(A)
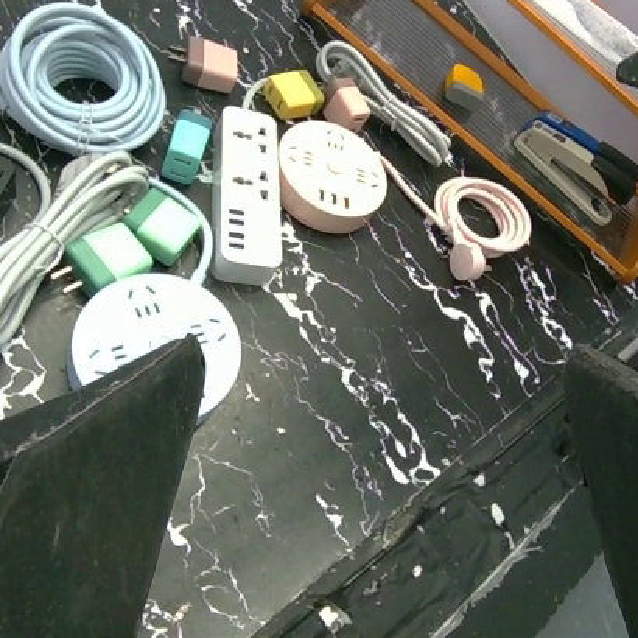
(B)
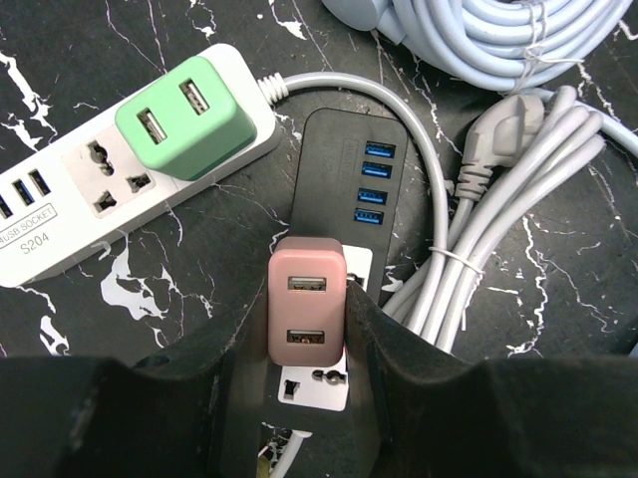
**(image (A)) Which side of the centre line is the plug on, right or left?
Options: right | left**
left

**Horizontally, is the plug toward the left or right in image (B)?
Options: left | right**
left

